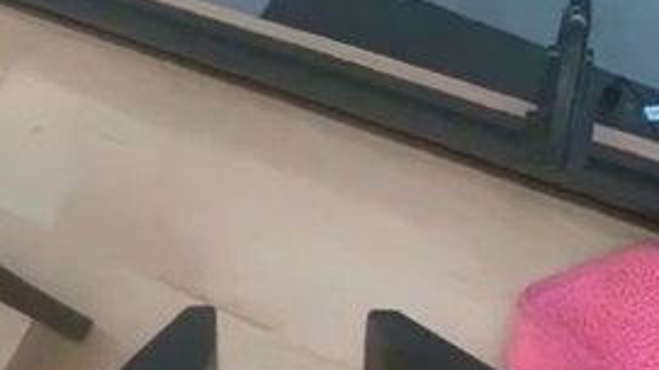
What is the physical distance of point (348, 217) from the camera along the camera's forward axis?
13.85 inches

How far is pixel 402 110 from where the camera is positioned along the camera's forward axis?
14.18 inches

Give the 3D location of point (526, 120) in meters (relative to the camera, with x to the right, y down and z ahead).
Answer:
(0.079, -0.026, 0.341)

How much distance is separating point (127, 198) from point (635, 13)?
1.198 m

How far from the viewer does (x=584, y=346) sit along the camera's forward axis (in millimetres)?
312

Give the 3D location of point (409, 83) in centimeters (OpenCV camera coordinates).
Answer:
(3.3, -4.3, 35.6)

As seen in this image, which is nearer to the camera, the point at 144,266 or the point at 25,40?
the point at 144,266

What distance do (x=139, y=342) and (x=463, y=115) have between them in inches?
6.76

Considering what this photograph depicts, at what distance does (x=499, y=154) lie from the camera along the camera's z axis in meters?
0.346

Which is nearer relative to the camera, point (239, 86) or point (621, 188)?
point (621, 188)

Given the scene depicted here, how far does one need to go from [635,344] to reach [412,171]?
11.2cm

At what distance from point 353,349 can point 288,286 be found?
3.9 centimetres

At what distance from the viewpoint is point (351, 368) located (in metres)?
0.326

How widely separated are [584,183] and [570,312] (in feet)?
0.172

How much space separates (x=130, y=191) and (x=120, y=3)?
0.327 ft

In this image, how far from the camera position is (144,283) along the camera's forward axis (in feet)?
1.140

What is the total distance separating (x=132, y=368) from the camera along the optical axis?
84 mm

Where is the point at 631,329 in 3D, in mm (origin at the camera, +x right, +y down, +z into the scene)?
(113, 56, 317)

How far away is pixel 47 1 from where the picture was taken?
401 millimetres

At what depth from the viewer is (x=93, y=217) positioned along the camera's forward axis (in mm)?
362
